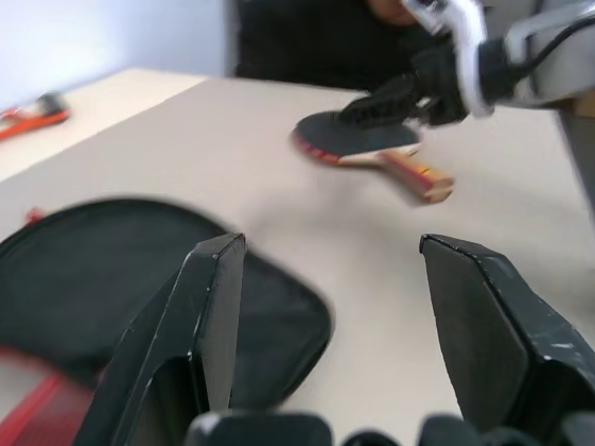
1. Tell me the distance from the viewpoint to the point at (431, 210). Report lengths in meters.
Around 0.400 m.
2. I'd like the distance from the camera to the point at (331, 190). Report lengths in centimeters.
It's about 43.5 cm away.
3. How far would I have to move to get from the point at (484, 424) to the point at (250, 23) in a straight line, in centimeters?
Estimated: 94.4 cm.
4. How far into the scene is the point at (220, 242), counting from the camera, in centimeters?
Roughly 8.9 cm from the viewpoint.
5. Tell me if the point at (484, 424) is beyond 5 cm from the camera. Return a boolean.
True
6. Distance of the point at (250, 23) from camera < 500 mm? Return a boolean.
False
